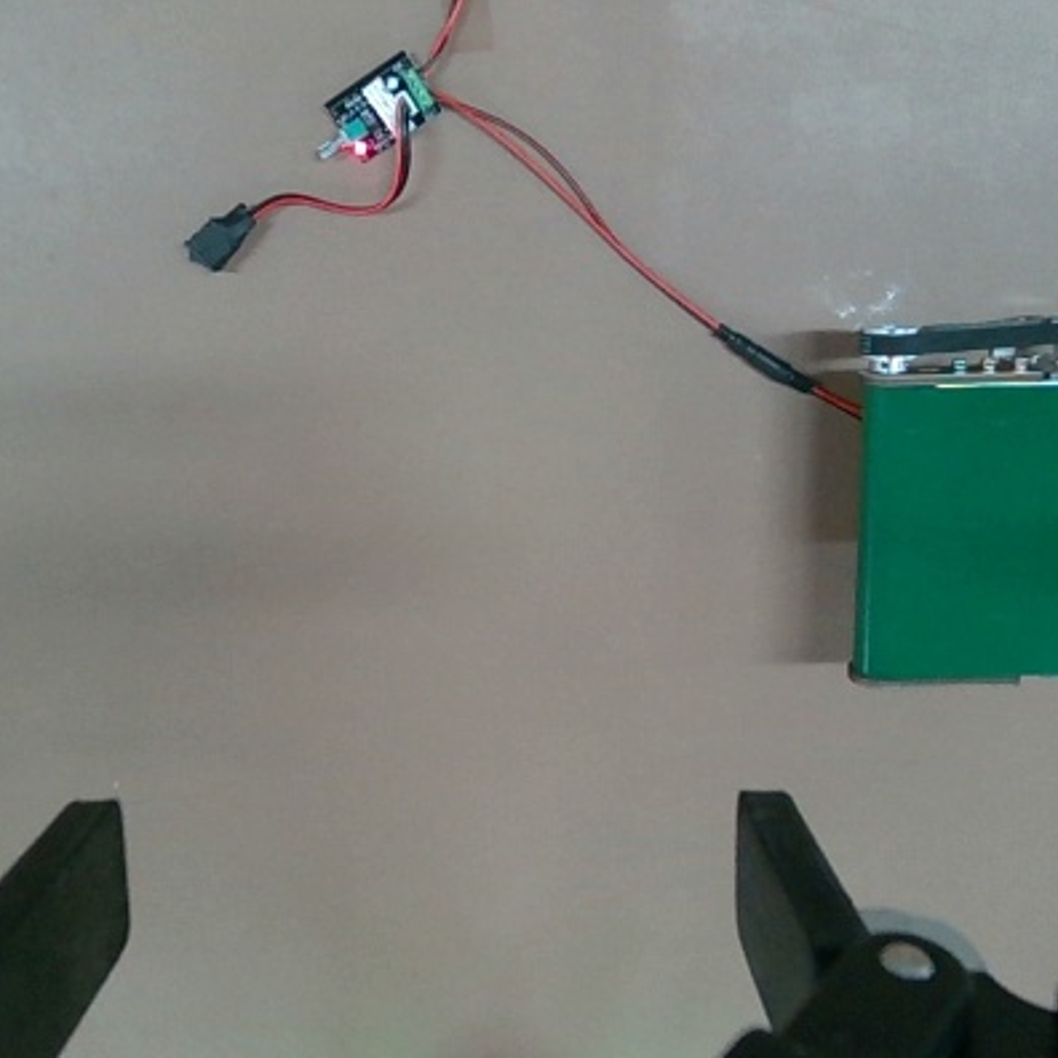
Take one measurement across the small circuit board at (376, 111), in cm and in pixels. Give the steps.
Actual span: about 6.4 cm
Opposite edges: (318, 150), (423, 81)
Span in pixels = sqrt((423 - 318)^2 + (150 - 81)^2) = 126 px
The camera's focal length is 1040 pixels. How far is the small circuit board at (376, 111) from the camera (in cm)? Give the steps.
Distance = focal length * actual span / span in pixels = 1040 * 6.4 / 126 = 52.8 cm
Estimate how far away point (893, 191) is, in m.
0.532
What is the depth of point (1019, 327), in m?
0.500
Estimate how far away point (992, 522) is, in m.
0.497
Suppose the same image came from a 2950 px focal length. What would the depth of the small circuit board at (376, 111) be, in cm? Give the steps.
Distance = focal length * actual span / span in pixels = 2950 * 6.4 / 126 = 149.8 cm
